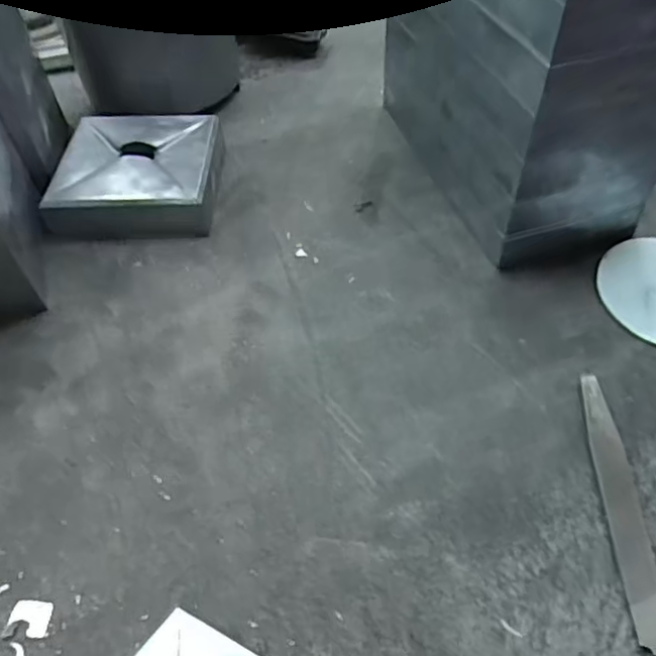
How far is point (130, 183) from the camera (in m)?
0.51
